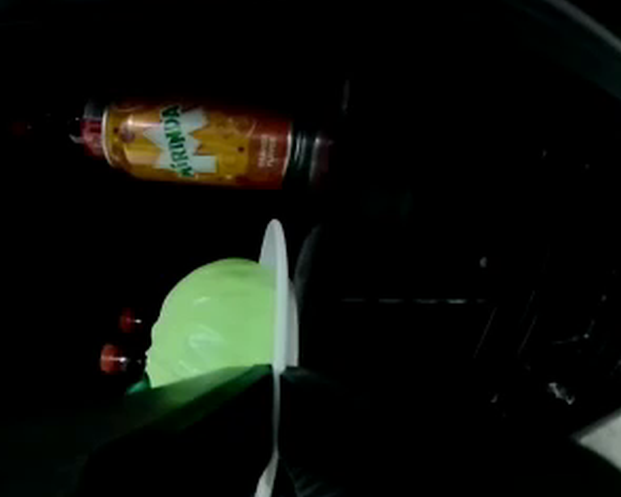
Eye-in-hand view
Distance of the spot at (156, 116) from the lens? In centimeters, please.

13.6 cm.

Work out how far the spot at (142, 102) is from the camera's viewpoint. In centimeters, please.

Approximately 13.5 cm.

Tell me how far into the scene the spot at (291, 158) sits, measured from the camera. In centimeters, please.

Maybe 15.6 cm.

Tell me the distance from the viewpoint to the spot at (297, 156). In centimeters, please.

Estimated at 15.6 cm.

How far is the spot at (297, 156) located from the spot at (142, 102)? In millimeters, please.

It comes to 84 mm.

